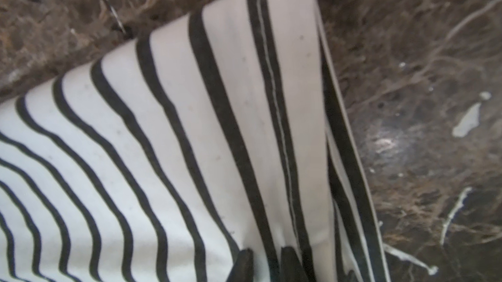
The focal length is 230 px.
- left shift needed to align gripper with the striped cloth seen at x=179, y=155? Write 1 for yes and 0 for no.
- 1
- Find how much the striped cloth is above or below the end effector axis, per the wrist camera.
- Up: 4.3 cm.
- What's the along-axis gap between the gripper tips and the striped cloth?
- About 0.9 cm.
